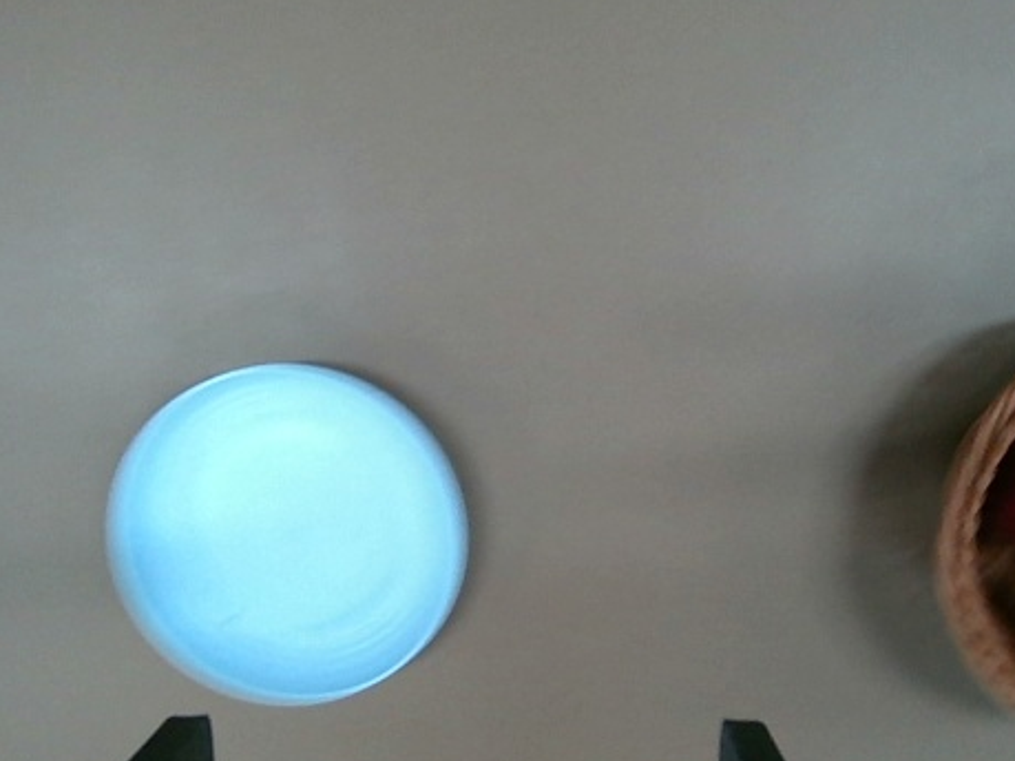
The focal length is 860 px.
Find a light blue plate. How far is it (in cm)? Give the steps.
Pixel: (288, 525)
Opposite edges: (109, 535), (465, 535)
Apparent size = 465 − 109 = 356 px
Physical size ≈ 20.5 cm
Depth = focal length × physical size / apparent size = 860 × 20.5 / 356 = 49.5 cm
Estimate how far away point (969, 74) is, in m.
0.467
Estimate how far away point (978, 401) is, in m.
0.501
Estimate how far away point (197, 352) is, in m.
0.496
